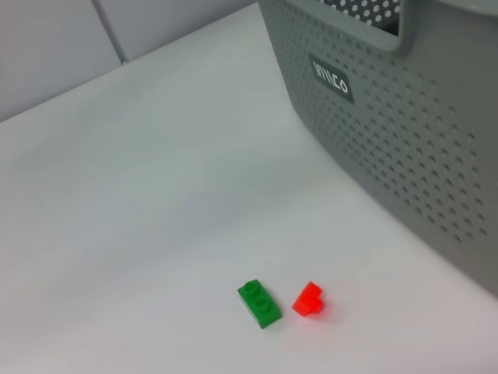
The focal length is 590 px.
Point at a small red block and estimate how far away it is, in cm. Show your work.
Location: (308, 305)
Opposite edges: (301, 315), (320, 289)
Span in pixels = √((320 − 301)² + (315 − 289)²) = 32 px
Actual span ≈ 2.0 cm
Distance from the camera = focal length × actual span ÷ span in pixels = 590 × 2.0 ÷ 32 = 36.9 cm
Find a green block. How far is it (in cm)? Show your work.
Location: (254, 295)
Opposite edges: (250, 309), (270, 296)
Span in pixels = √((270 − 250)² + (309 − 296)²) = 24 px
Actual span ≈ 1.6 cm
Distance from the camera = focal length × actual span ÷ span in pixels = 590 × 1.6 ÷ 24 = 39.3 cm
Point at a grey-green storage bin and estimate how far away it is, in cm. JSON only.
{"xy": [402, 105], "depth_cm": 31.1}
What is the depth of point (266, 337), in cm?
37.0
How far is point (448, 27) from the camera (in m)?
0.236
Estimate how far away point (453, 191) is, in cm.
30.8
